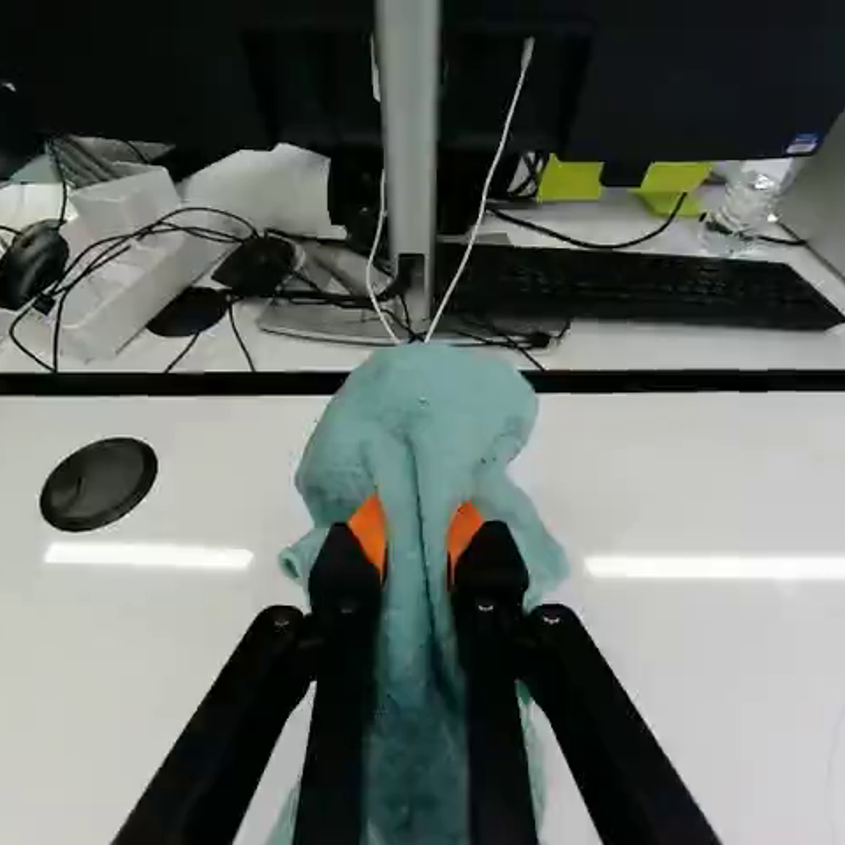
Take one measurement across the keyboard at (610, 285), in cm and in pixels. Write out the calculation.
Actual size ≈ 40.4 cm
Endpoints: (459, 280), (820, 294)
Size in the image = √((820 - 459)² + (294 - 280)²) = 361 px
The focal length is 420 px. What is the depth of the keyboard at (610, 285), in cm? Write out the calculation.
Depth = focal length · actual size / size in the image = 420 · 40.4 / 361 = 47.0 cm
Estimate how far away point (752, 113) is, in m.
0.37
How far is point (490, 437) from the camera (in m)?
0.15
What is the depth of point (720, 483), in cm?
35.2
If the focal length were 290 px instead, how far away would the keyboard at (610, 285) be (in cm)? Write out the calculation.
Depth = focal length · actual size / size in the image = 290 · 40.4 / 361 = 32.5 cm
